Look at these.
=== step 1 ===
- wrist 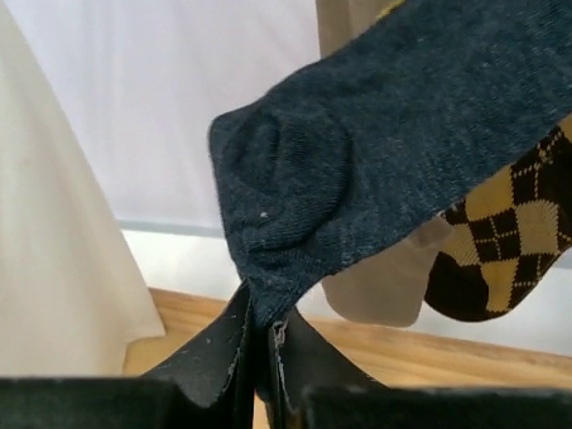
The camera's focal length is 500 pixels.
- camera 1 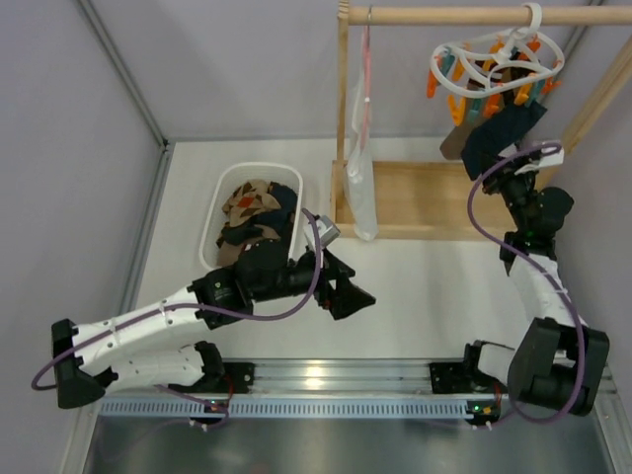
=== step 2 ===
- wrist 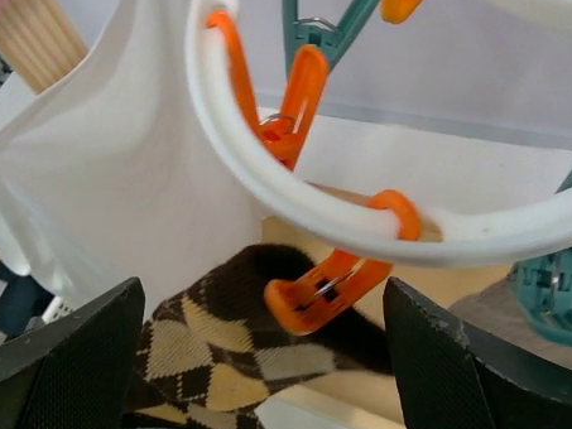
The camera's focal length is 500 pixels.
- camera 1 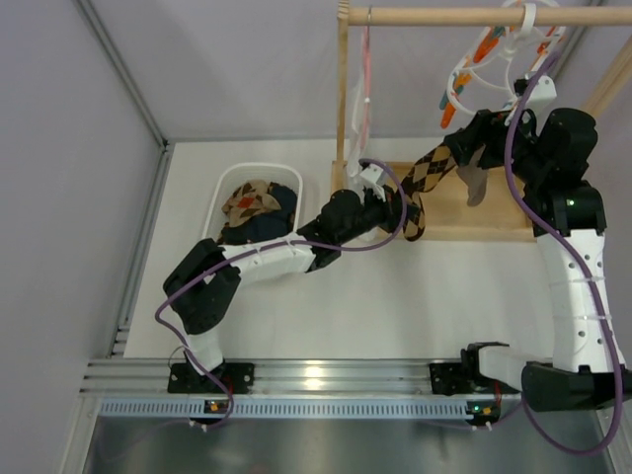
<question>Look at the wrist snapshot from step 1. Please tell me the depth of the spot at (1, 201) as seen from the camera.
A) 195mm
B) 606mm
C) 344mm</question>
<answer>C</answer>
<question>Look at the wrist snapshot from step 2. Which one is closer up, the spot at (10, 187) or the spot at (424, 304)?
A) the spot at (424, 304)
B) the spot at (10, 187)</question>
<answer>A</answer>
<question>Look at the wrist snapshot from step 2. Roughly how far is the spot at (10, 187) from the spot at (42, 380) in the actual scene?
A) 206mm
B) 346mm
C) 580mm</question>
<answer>A</answer>
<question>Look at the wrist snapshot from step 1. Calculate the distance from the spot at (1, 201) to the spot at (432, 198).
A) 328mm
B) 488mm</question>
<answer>A</answer>
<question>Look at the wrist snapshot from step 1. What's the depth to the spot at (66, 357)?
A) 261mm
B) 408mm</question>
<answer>B</answer>
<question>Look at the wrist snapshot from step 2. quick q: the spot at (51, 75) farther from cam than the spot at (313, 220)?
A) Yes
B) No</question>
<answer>A</answer>
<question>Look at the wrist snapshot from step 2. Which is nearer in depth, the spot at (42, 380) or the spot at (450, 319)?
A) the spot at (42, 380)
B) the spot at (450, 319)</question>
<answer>A</answer>
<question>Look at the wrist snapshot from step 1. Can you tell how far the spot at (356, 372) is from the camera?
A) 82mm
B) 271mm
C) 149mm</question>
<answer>A</answer>
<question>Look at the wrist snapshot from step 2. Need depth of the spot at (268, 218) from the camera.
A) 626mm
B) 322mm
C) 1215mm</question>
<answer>A</answer>
